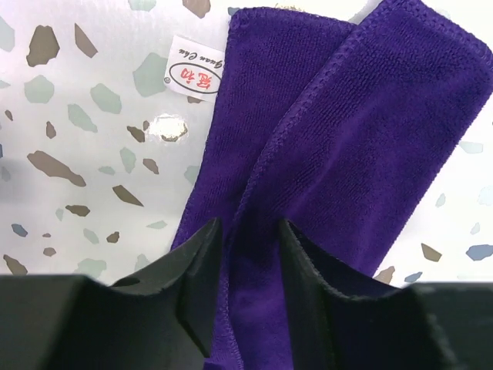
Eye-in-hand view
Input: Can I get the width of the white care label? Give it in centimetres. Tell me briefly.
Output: Looks like 2.5 centimeters.
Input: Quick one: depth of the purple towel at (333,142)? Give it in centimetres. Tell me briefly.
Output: 13.0 centimeters, roughly.
